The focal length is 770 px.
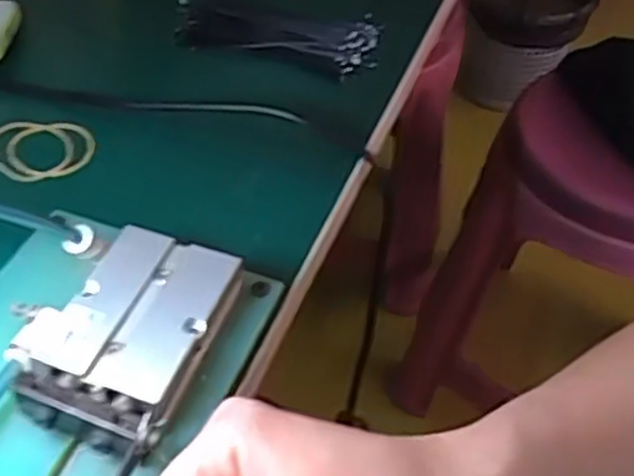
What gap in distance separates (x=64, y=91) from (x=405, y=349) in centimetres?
90.4

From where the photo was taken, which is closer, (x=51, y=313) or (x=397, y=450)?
(x=397, y=450)

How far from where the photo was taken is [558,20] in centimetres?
146.6

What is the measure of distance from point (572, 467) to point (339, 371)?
945mm

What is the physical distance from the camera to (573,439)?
28.2cm

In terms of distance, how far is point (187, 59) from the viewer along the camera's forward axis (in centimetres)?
47.2

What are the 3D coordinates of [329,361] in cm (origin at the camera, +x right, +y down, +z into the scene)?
(1.7, 19.2, 121.2)

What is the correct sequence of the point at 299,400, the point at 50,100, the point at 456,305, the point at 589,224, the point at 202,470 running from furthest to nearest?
the point at 299,400, the point at 456,305, the point at 589,224, the point at 50,100, the point at 202,470

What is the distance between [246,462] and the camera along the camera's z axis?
24.6 centimetres

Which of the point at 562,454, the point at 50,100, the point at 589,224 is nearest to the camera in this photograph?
the point at 562,454

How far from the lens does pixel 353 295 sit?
4.119ft

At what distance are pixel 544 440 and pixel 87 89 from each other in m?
0.316

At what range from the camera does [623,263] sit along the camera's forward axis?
2.833ft

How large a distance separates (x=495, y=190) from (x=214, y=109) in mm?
515

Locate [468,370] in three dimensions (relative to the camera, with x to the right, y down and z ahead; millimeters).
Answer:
(192, 170, 1029)

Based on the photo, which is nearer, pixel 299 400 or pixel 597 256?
pixel 597 256

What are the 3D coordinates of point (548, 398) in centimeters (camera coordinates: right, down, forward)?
(8.2, 5.7, 29.3)

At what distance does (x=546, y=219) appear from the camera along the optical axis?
2.781 feet

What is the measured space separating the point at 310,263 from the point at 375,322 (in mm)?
920

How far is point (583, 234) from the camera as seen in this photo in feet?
2.783

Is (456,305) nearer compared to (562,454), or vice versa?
(562,454)

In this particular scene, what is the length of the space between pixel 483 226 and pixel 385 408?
353 mm

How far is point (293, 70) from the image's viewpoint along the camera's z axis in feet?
1.492
